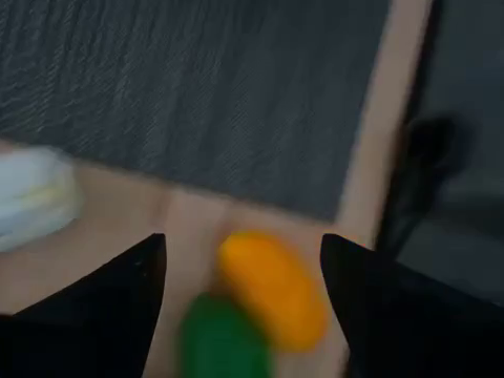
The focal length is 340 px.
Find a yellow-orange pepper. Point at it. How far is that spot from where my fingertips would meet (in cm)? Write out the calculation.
Where the fingertips would meet: at (248, 252), depth ~ 11.0 cm
Yellow-orange pepper: at (271, 282), depth ~ 24.5 cm
Ahead = object depth - fingertip depth = 24.5 - 11.0 = 13.5 cm
Right of the fingertips ~ 2.9 cm
Down from the fingertips ~ 4.6 cm
Distance = sqrt(ahead**2 + right**2 + down**2) = sqrt(13.5**2 + 2.9**2 + 4.6**2) = 14.6 cm
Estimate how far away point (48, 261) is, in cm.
23.7
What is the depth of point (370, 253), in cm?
9.0
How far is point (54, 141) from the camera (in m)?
0.233
